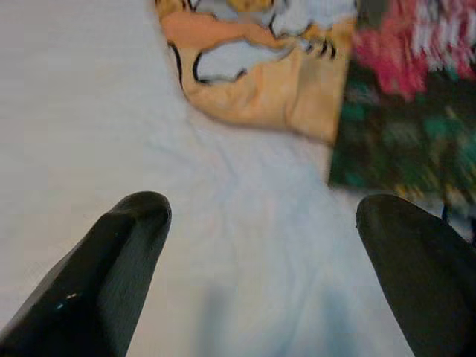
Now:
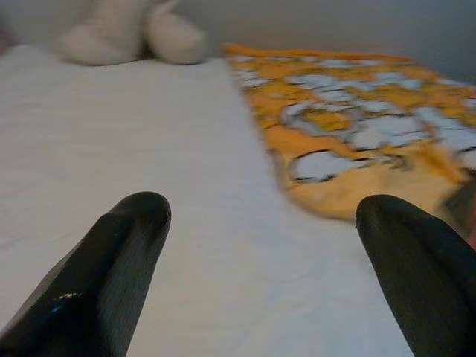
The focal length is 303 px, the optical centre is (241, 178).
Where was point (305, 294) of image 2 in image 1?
[202, 227]
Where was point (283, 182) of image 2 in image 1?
[184, 86]
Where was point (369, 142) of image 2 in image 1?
[293, 26]
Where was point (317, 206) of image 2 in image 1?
[223, 114]
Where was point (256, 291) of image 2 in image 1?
hidden
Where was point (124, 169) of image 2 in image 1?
out of view
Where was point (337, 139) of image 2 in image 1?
[255, 23]
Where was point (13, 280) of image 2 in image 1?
out of view
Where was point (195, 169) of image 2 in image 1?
[67, 77]
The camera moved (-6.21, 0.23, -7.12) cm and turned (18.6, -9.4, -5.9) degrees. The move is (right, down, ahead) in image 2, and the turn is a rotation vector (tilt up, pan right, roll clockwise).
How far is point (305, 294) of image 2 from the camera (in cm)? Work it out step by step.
Match in image 1: (202, 227)
Lens distortion: small
Corrected for the turn = (202, 227) rotated by (-18.6, 9.4, 5.9) degrees = (240, 334)
Disparity in x = 240 - 305 = -65 px
Pixels from centre = 240 - 241 = -1 px
Depth = (focal length * move right - pixels from centre * move ahead) / disparity = (303 * (-6.21) - (-1) * (-7.12)) / (-65) = (-1881.63 - 7.12) / (-65) = -1888.75 / (-65) = 29.1 cm
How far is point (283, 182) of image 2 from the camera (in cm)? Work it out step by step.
Match in image 1: (184, 86)
Lens distortion: small
Corrected for the turn = (184, 86) rotated by (-18.6, 9.4, 5.9) degrees = (240, 185)
Disparity in x = 240 - 283 = -43 px
Pixels from centre = 240 - 241 = -1 px
Depth = (focal length * move right - pixels from centre * move ahead) / disparity = (303 * (-6.21) - (-1) * (-7.12)) / (-43) = (-1881.63 - 7.12) / (-43) = -1888.75 / (-43) = 43.9 cm
